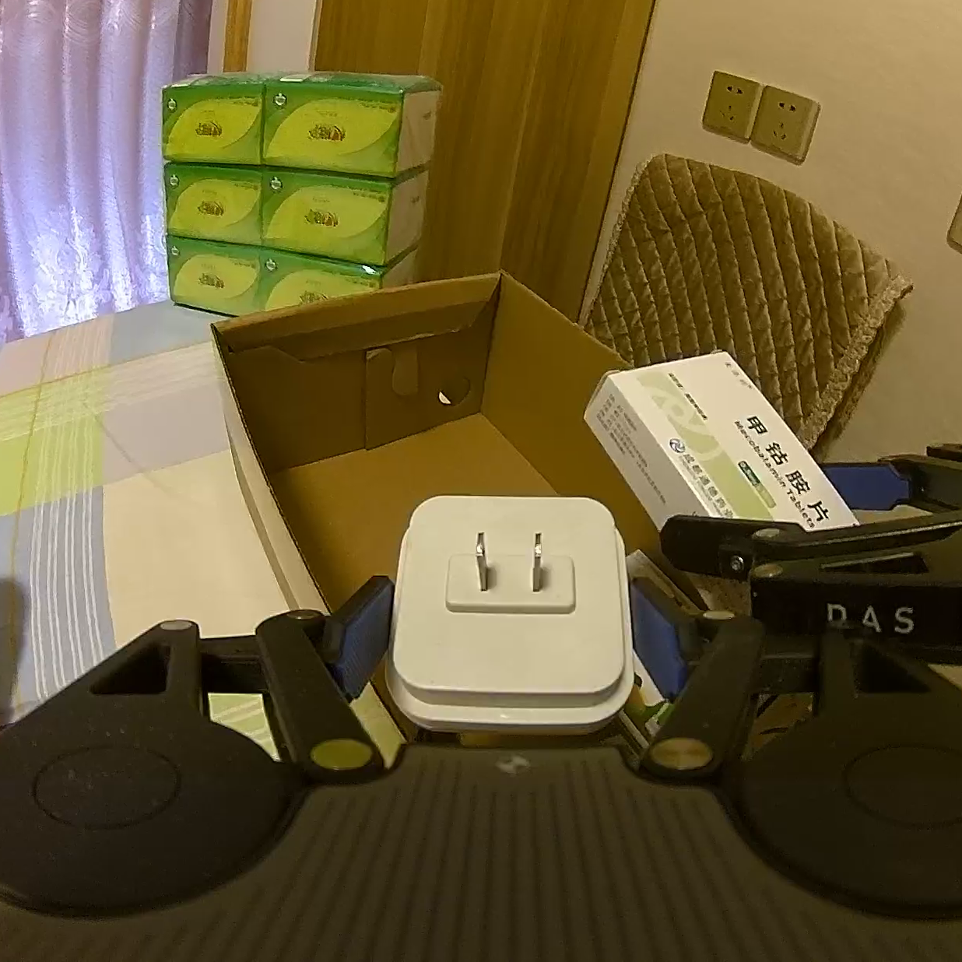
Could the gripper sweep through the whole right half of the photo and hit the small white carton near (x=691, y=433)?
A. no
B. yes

B.

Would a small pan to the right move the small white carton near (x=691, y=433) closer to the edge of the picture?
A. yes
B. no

B.

